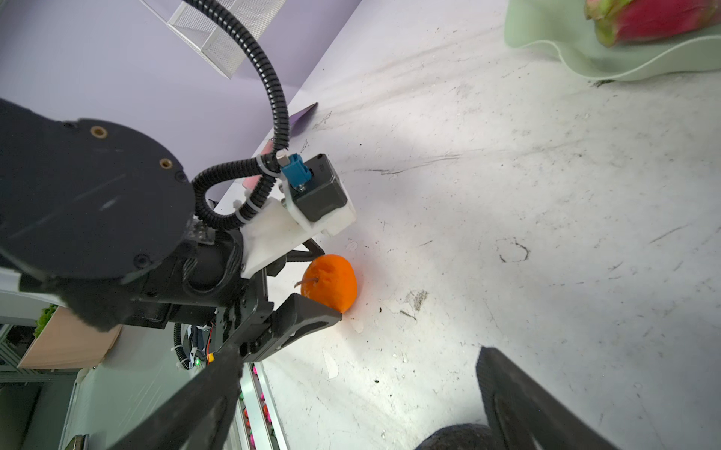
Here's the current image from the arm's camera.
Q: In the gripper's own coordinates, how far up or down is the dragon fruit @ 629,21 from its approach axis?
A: up 12.2 cm
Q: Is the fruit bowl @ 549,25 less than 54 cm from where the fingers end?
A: yes
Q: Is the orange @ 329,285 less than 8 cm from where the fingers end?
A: no
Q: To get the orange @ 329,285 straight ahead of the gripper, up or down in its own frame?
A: down
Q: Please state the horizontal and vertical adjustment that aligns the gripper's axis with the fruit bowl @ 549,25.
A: right 17.9 cm; up 13.0 cm
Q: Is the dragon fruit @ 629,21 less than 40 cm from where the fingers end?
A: yes
